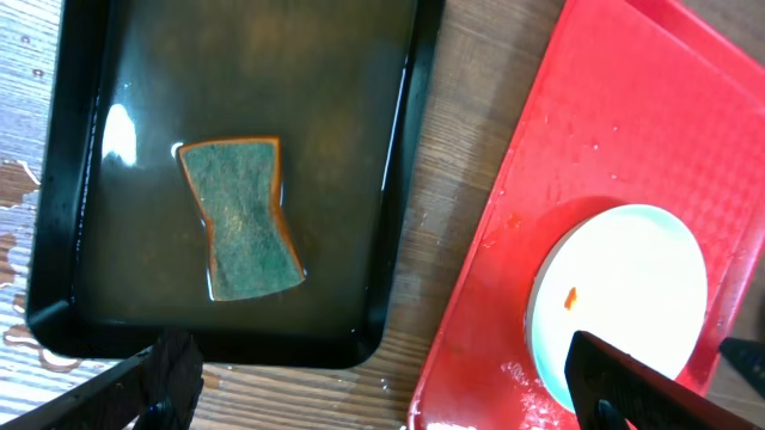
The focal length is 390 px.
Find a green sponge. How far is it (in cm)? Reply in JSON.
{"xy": [232, 167], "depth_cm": 21.6}
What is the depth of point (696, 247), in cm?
34.9
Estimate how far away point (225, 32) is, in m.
0.229
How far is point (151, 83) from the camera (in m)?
0.221
